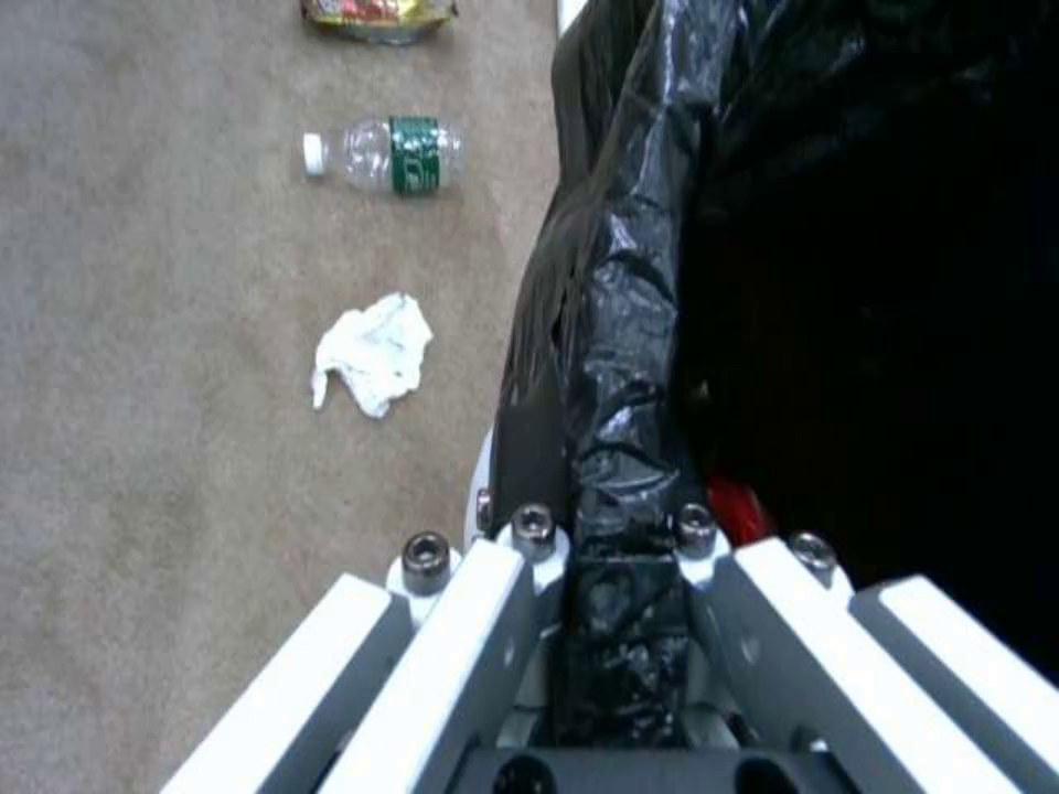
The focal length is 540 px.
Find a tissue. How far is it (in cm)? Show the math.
Pixel: (373, 352)
Edge pixels: (318, 344), (423, 361)
Apparent size = sqrt((423 - 318)^2 + (361 - 344)^2) = 106 px
True size: about 10.2 cm
Distance = focal length * true size / apparent size = 540 * 10.2 / 106 = 52.0 cm
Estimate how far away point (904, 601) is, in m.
0.076
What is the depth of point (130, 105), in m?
0.565
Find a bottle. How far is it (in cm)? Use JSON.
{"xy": [385, 154], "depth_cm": 58.1}
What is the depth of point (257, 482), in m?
0.471
